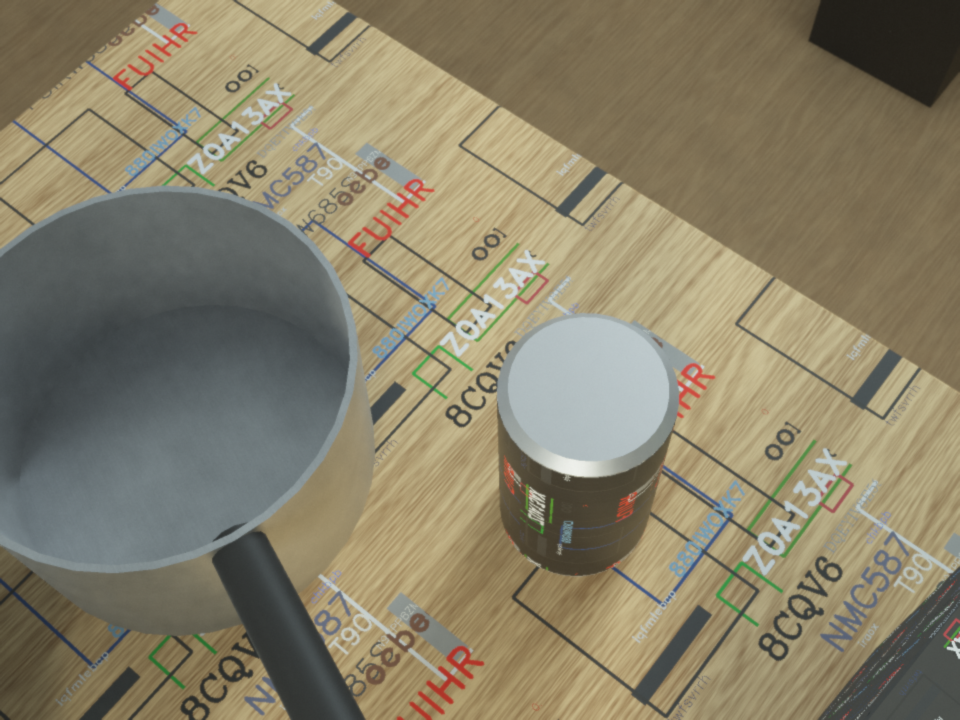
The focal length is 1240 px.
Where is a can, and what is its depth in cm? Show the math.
Pixel: (582, 440)
Endpoints: (498, 445), (668, 445)
Apparent size = 668 - 498 = 170 px
Actual size ≈ 6.3 cm
Depth = focal length * actual size / apparent size = 1240 * 6.3 / 170 = 46.0 cm
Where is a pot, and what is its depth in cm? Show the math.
Pixel: (184, 422)
Endpoints: (187, 187), (187, 634)
Apparent size = 634 - 187 = 447 px
Actual size ≈ 18.9 cm
Depth = focal length * actual size / apparent size = 1240 * 18.9 / 447 = 52.4 cm
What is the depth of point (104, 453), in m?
0.566
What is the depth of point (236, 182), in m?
0.640
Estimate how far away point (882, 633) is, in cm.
52.3
